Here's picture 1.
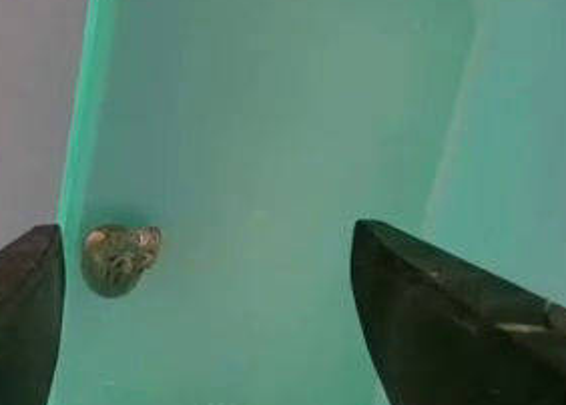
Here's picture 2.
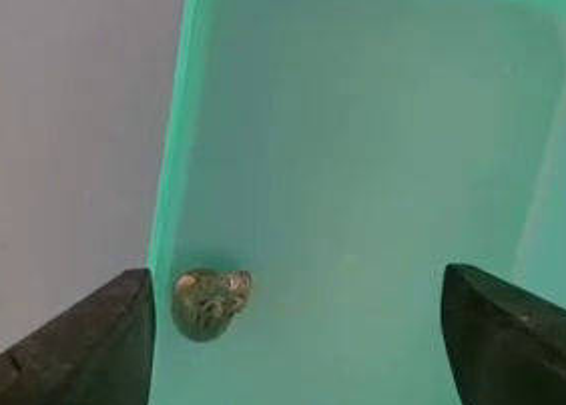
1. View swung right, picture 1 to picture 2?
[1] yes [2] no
[2] no
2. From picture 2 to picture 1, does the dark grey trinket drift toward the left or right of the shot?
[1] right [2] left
[2] left
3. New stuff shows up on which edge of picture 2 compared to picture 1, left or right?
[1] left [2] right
[1] left
